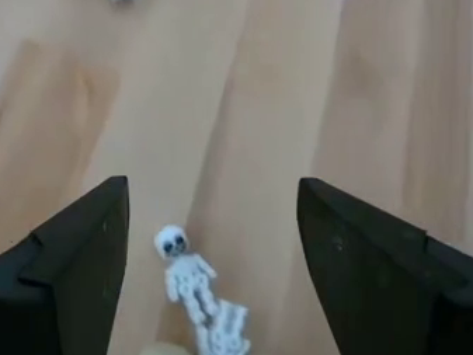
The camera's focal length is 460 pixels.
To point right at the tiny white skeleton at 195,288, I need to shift 0.2 cm left and 5.8 cm down.
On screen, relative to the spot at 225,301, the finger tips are higher.
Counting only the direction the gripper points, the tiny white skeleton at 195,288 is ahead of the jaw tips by 3.6 cm.
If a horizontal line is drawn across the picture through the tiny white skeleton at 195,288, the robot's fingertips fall above it.
